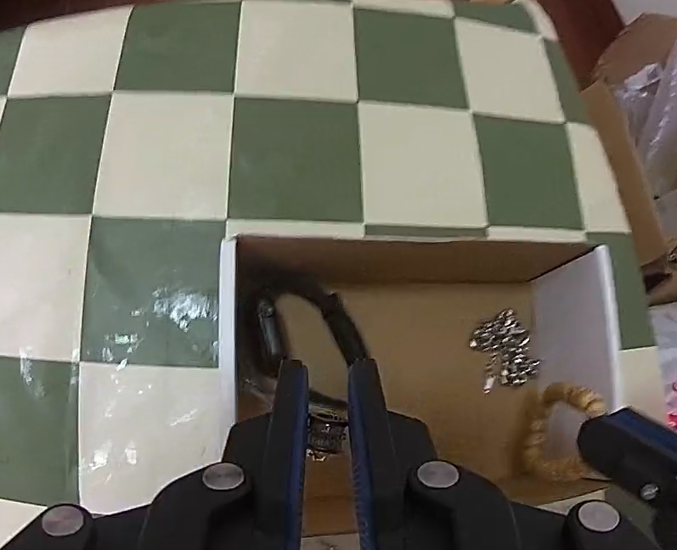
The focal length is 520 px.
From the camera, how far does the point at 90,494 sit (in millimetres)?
225

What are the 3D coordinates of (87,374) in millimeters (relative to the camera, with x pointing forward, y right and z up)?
(239, -126, -52)

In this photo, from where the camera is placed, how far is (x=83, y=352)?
241 millimetres

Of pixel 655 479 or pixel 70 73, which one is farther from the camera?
pixel 70 73

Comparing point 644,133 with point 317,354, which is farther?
point 644,133

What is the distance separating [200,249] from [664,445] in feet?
0.749

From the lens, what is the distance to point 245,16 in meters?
0.303

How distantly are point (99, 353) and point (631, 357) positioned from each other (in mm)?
314

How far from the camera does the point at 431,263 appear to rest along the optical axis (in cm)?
24.2

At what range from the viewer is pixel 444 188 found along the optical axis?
29.8cm

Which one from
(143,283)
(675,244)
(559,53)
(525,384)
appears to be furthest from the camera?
(675,244)

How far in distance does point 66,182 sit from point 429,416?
0.770ft

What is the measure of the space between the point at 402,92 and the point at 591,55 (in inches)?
34.58

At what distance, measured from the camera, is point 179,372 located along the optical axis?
24.9 centimetres

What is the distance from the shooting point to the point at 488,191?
0.303 metres

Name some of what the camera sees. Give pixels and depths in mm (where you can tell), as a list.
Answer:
- bracelet [550, 427]
- green-and-cream checkered table [167, 138]: 275 mm

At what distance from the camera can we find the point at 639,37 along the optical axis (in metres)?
0.612

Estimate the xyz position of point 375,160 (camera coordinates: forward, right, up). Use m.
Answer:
(0.294, 0.021, 0.065)
